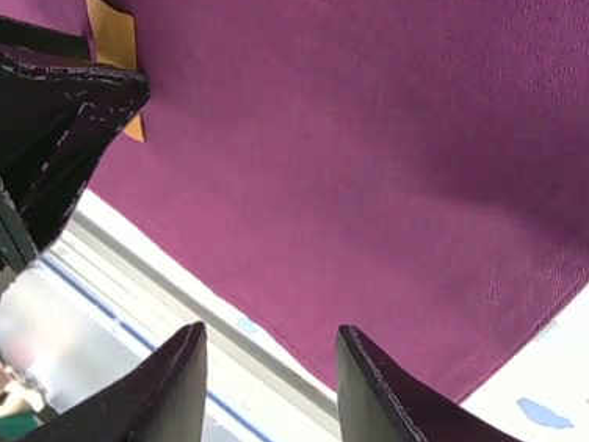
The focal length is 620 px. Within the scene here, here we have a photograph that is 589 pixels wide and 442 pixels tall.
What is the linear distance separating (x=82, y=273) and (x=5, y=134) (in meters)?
0.255

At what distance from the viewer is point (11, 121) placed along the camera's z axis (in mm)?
174

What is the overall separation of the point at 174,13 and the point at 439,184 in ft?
0.321

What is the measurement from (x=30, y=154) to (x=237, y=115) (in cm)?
6.6

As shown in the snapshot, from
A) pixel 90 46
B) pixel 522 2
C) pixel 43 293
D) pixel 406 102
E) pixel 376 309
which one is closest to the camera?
pixel 522 2

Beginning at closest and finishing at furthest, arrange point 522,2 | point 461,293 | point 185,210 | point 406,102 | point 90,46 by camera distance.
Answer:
point 522,2 → point 406,102 → point 461,293 → point 90,46 → point 185,210

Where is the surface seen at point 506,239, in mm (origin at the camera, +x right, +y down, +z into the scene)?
(55, 5, 162)

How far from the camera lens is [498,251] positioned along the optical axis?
16.6cm

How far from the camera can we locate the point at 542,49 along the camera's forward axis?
5.04 inches

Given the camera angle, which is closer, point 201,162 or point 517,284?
point 517,284

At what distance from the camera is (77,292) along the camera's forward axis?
433mm

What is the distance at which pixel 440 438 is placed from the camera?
0.078 meters

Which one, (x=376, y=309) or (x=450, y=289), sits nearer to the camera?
(x=450, y=289)

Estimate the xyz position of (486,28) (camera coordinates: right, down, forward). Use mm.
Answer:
(40, -40, 133)

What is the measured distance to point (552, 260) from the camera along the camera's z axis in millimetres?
156

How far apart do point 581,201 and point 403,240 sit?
57 millimetres

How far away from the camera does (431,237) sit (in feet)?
0.589

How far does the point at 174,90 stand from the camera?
0.718 ft

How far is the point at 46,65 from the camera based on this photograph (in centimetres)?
17.5

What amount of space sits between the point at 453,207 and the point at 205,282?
0.153 meters

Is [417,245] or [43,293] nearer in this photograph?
[417,245]

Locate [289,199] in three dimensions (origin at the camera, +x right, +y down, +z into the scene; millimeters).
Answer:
(-2, -7, 213)
